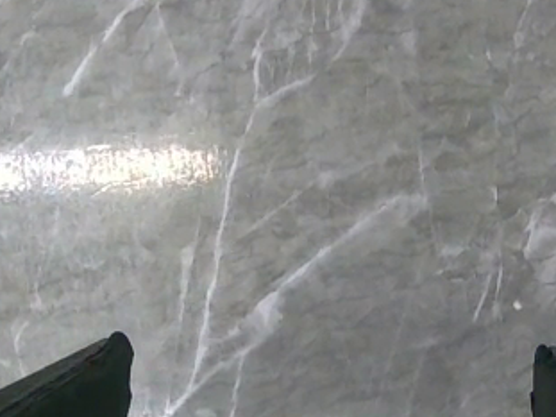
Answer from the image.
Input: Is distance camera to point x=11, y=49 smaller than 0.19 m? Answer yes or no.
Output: No
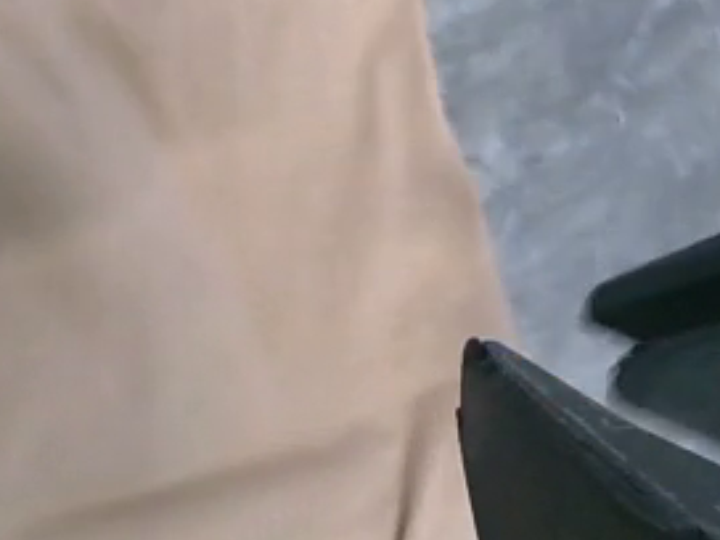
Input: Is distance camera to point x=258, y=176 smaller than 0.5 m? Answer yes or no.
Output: Yes
